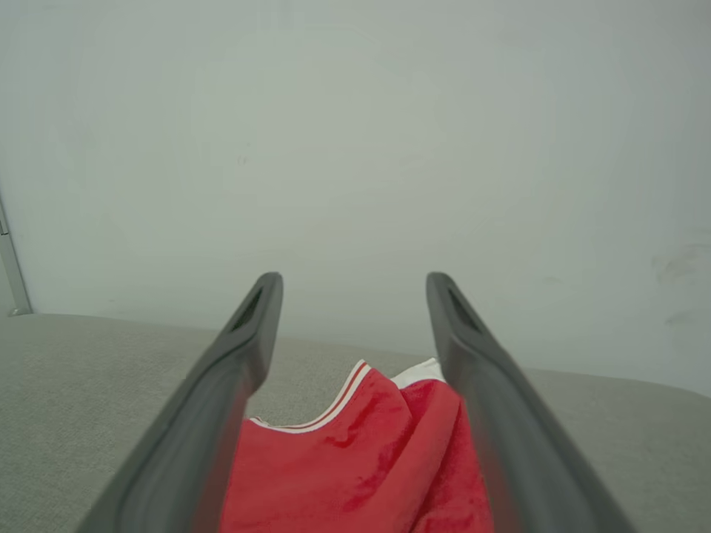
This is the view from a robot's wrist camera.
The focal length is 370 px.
How far do you reckon the spot at (129, 419) is from the spot at (55, 225)?
1: 42.3 centimeters
2: 112.3 centimeters
3: 69.0 centimeters
-> 3
Determine the distance from the spot at (47, 260) to the spot at (153, 333).
1: 114.0 centimeters
2: 52.5 centimeters
-> 2
Is distance camera to the spot at (55, 225) smaller than 200 centimeters?
1: No
2: Yes
-> 2
